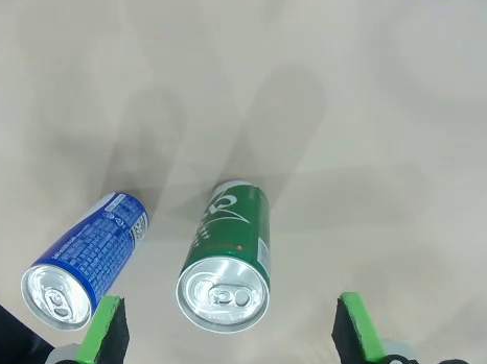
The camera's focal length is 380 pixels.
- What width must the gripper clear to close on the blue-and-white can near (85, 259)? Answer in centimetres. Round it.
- Approx. 5 centimetres.
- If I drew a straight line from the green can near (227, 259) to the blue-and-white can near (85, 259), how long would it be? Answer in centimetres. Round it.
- Approx. 10 centimetres.
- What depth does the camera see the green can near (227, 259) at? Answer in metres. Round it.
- Approx. 0.19 metres.
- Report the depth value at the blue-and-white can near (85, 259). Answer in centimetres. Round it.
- Approx. 23 centimetres.
